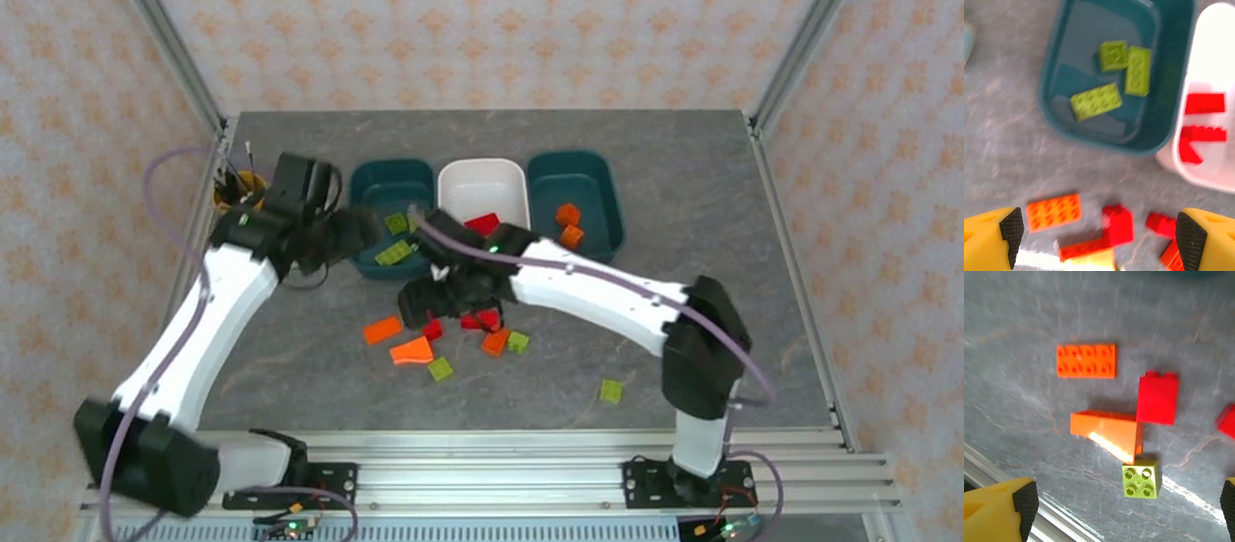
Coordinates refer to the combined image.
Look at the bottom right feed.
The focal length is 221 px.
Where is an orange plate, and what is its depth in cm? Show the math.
Pixel: (1086, 361)
Edges: (1087, 344), (1087, 377)
Apparent size = 377 − 344 = 33 px
Real size ≈ 3.3 cm
Distance from the camera = focal length × real size ÷ apparent size = 221 × 3.3 ÷ 33 = 22.1 cm
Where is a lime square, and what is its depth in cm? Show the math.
Pixel: (1141, 478)
Edges: (1140, 457), (1143, 498)
Apparent size = √((1143 − 1140)² + (498 − 457)²) = 41 px
Real size ≈ 3.8 cm
Distance from the camera = focal length × real size ÷ apparent size = 221 × 3.8 ÷ 41 = 20.5 cm
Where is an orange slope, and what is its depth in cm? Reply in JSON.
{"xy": [1109, 432], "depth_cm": 19.6}
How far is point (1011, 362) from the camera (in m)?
0.257
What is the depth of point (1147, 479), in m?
0.199
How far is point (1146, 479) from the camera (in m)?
0.200
